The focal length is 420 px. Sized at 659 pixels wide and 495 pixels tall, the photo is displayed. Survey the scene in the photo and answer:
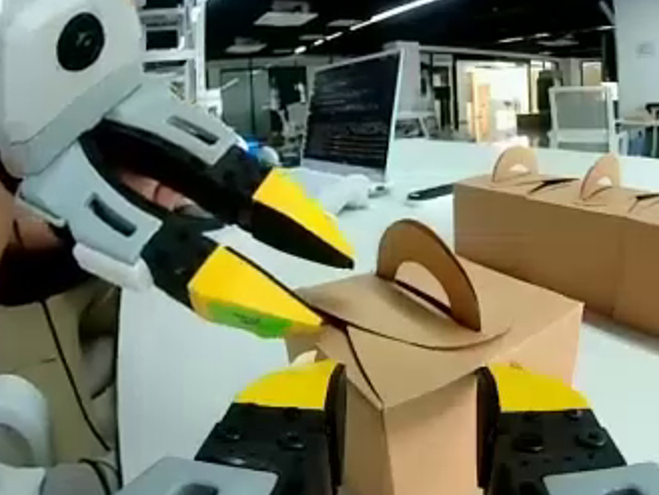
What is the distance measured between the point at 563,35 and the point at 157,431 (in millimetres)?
5797

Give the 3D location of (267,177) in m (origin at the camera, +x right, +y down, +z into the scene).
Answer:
(-0.027, -0.029, 0.178)

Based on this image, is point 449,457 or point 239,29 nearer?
point 449,457

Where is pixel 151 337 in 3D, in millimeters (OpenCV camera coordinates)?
(-147, 78, 320)

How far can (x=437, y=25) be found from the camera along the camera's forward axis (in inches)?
185.41

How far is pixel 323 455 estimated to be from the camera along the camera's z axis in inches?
2.87

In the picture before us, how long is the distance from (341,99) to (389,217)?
375 mm

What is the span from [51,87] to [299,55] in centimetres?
588.5

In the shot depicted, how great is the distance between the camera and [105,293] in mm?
783

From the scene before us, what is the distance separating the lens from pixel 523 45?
4.499m

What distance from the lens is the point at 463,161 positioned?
3.300ft

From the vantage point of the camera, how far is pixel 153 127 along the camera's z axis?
6.82 inches

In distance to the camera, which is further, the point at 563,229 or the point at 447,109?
the point at 447,109

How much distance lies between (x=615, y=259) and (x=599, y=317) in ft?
0.161

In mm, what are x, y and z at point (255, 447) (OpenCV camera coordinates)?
(-16, 39, 74)

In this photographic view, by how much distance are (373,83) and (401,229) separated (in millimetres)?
662

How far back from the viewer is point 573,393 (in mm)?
82

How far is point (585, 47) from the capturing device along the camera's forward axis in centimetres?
422.9

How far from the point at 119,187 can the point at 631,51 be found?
5538mm

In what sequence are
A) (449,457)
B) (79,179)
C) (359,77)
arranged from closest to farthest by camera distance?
1. (449,457)
2. (79,179)
3. (359,77)

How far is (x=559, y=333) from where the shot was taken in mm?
145

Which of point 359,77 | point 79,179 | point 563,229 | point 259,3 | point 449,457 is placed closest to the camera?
point 449,457

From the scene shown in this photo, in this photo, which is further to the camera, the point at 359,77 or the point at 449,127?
the point at 449,127
